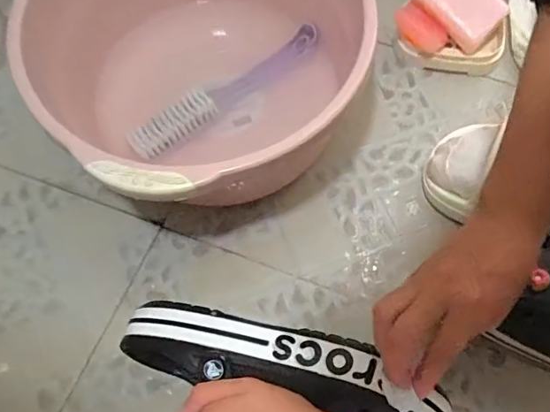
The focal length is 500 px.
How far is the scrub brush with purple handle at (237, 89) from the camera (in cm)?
52.3
